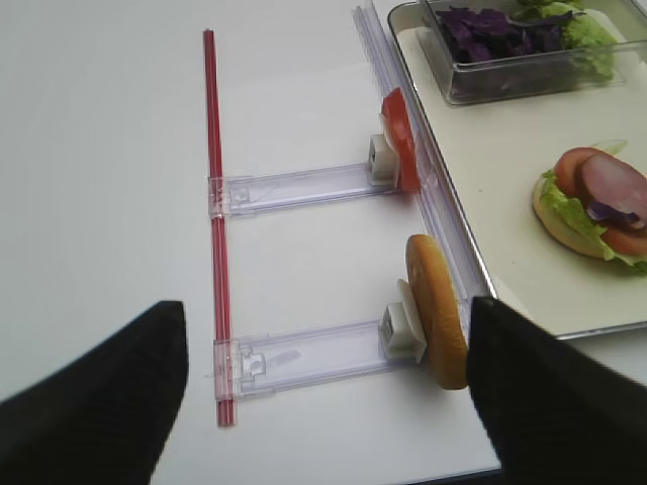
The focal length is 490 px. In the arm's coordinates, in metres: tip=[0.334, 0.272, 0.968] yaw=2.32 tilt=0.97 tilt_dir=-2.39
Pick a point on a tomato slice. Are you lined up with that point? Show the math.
Tomato slice: at (394, 106)
Where the gripper would land if lowered vertically: (323, 465)
Gap right in the picture ≈ 0.056 m
Gap up in the picture ≈ 0.238 m
Picture right, in the arm's axes = (cos(yaw), sin(yaw)) = (cos(2.32), sin(2.32)) = (-0.681, 0.732)
Picture up, in the arm's axes = (-sin(yaw), cos(yaw)) = (-0.732, -0.681)
Move = gap right · picture right + gap up · picture up = 0.056 · (-0.681, 0.732) + 0.238 · (-0.732, -0.681) = (-0.212, -0.121) m
Goal = tip + move = (0.334, 0.272) + (-0.212, -0.121) = (0.122, 0.151) m
Length of the move = √((-0.212)² + (-0.121)²) = 0.244 m
Lined up (within 0.02 m)? 0.244 ≥ 0.02, so no
